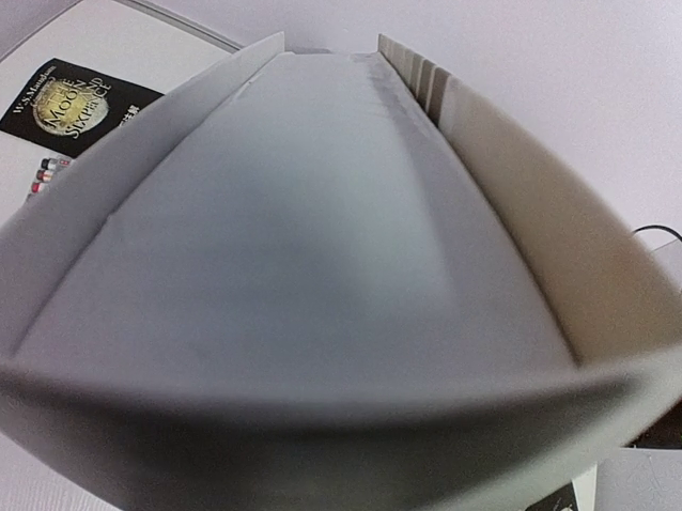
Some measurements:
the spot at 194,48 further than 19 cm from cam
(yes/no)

yes

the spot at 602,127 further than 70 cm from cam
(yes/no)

no

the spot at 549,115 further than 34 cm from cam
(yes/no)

yes

